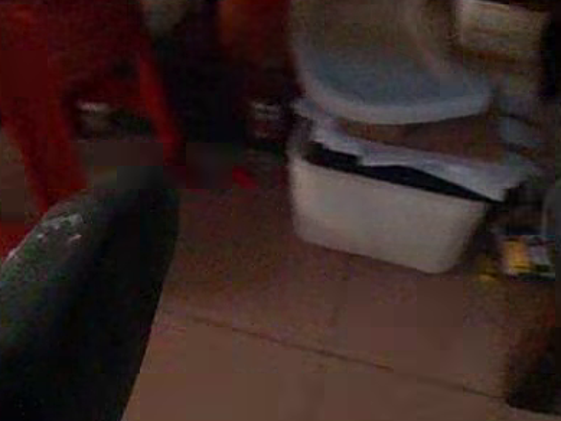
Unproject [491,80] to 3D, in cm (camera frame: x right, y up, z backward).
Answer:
(34.1, 21.1, -91.5)

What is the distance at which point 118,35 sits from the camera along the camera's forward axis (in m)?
0.805

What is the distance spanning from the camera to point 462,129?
0.850m

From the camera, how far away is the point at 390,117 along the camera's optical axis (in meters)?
0.831

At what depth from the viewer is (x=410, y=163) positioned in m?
0.819

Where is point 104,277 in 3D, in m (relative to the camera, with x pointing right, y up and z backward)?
(-0.021, -0.008, -0.074)

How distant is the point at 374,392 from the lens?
0.852 meters

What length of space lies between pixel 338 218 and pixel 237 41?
349 mm

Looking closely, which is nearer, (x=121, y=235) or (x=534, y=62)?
(x=121, y=235)

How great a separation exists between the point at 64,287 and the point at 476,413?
0.871 m

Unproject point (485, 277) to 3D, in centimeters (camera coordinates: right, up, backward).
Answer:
(34.4, -11.2, -97.3)

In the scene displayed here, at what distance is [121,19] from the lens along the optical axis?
0.802 metres

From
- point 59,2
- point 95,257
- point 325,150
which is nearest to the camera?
point 95,257

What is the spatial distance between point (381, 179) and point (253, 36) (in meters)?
0.347

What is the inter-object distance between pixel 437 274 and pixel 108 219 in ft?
3.096

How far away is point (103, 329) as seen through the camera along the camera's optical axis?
2.91 inches

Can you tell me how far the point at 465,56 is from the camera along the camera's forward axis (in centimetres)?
93.5

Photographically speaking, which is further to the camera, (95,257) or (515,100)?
(515,100)

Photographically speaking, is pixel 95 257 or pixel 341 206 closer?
pixel 95 257

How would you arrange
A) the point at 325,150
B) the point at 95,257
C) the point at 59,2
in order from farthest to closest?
the point at 325,150 > the point at 59,2 > the point at 95,257

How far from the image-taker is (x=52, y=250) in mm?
73

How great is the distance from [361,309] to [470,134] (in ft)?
1.043

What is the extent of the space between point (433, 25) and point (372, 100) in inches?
9.56
